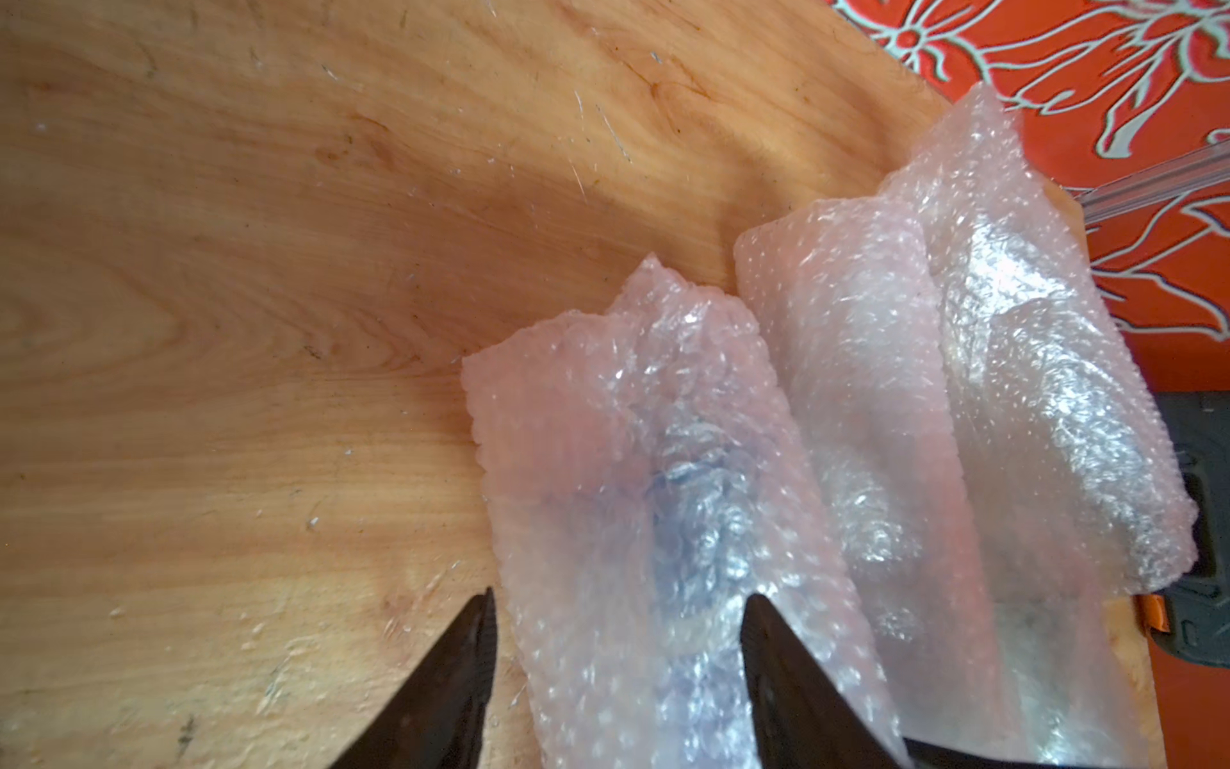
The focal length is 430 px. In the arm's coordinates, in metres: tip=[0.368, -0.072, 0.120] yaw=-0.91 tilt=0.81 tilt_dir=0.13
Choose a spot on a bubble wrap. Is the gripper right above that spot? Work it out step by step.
Bubble wrap: pixel (655, 508)
Where the gripper would land: (508, 545)
Offset right in the image ~ 0.026 m
Offset up in the image ~ 0.019 m
Image right, in the arm's axes = (cos(yaw), sin(yaw)) = (cos(-0.91), sin(-0.91)) = (0.614, -0.790)
Image up, in the arm's axes = (-sin(yaw), cos(yaw)) = (0.790, 0.614)
Move = offset right * image right + offset up * image up = 0.026 * (0.614, -0.790) + 0.019 * (0.790, 0.614) = (0.031, -0.009) m
Target = tip + move = (0.368, -0.072) + (0.031, -0.009) = (0.399, -0.081) m
Distance to move = sqrt(0.031**2 + (-0.009)**2) = 0.032 m
Lined up (within 0.02 m)? 0.032 >= 0.02, so no
